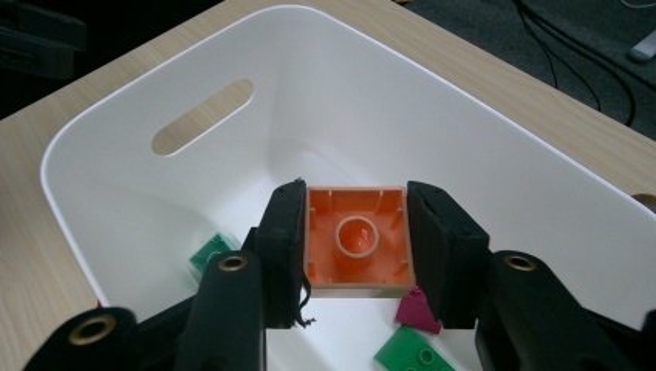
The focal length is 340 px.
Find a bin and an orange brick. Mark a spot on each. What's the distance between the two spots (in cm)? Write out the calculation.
Bin: pixel (348, 93), depth ≈ 24.1 cm
Orange brick: pixel (356, 238), depth ≈ 10.2 cm
Offset in the image plane ≈ 8.2 cm
Depth offset = 24.1 - 10.2 = 13.9 cm
Straight-line distance = √(offset in the image plane² + depth offset²) = √(8.2² + 13.9²) = 16.1 cm
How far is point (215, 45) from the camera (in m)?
0.206
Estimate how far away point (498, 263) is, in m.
0.068
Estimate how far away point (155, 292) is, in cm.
17.7
